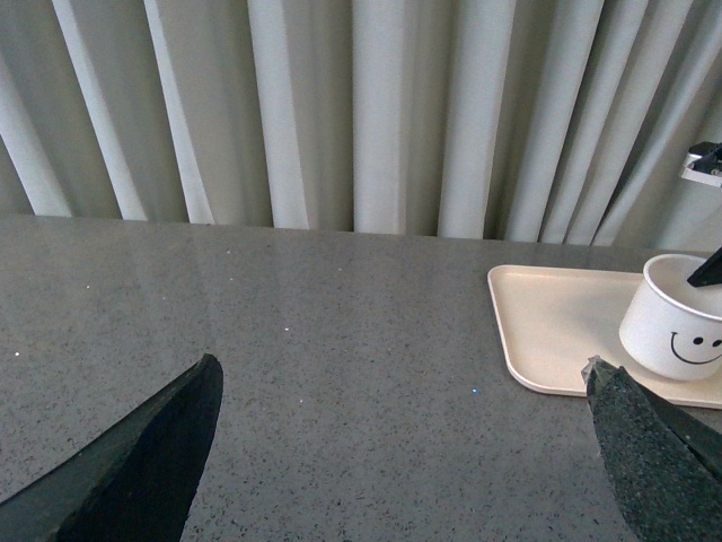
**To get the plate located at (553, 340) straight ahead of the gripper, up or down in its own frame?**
down

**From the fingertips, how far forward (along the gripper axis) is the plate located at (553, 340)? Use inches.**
12 in

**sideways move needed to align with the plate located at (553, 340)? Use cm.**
right by 20 cm

